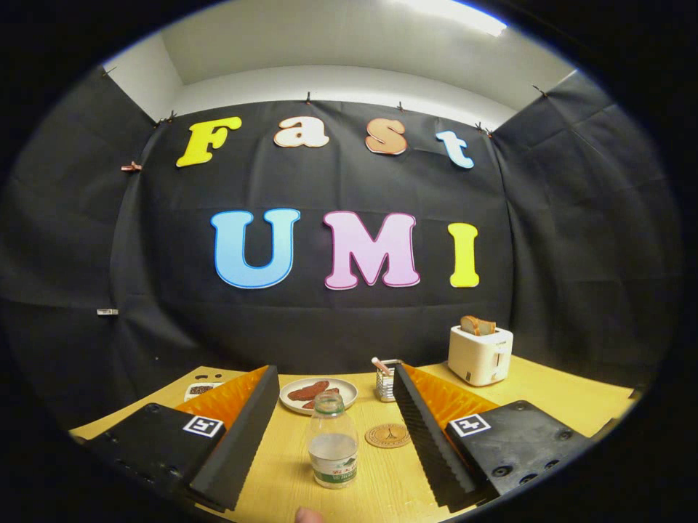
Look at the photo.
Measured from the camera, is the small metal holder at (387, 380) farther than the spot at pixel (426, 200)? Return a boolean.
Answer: False
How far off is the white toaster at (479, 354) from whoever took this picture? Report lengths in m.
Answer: 0.479
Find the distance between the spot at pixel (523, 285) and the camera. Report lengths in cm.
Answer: 91.6
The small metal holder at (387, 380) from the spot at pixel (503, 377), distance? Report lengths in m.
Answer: 0.318
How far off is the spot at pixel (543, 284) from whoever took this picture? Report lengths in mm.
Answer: 822
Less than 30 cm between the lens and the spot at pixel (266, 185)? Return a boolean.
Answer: False
